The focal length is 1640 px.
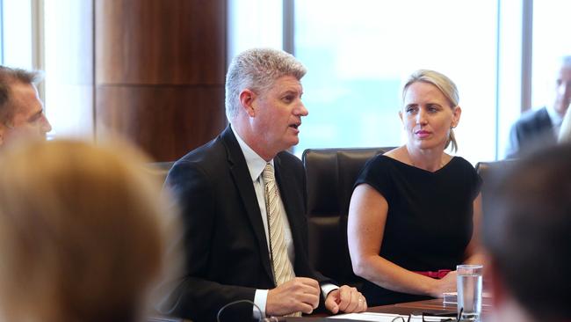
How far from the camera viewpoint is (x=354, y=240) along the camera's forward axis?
6.37m

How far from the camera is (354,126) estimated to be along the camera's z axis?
1255 centimetres

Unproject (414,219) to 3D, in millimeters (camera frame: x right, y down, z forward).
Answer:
(511, 232, 6504)

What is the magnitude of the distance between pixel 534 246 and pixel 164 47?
9.76m

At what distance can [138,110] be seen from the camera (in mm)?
11011

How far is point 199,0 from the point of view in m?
11.3

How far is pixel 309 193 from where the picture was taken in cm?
673

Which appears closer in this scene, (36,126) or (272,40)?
(36,126)

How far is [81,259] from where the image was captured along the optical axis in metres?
1.45

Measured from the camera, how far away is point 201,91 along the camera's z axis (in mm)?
11356

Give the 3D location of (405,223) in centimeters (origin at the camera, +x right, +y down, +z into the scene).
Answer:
(48, 25, 649)

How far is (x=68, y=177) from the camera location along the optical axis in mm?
1465

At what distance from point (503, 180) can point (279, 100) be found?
14.6ft

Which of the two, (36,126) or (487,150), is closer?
(36,126)

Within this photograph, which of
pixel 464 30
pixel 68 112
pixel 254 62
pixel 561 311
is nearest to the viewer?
pixel 561 311

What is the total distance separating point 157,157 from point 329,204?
4.43 m

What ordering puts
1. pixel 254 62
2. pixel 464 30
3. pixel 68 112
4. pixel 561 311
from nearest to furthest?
1. pixel 561 311
2. pixel 254 62
3. pixel 68 112
4. pixel 464 30

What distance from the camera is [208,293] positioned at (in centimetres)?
511

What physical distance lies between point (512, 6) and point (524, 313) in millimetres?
11834

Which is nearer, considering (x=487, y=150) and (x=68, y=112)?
(x=68, y=112)

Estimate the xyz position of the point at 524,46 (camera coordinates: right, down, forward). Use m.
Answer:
(1.91, -0.92, 13.11)

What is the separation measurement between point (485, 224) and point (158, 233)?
31 centimetres

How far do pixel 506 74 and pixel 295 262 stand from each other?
7622mm
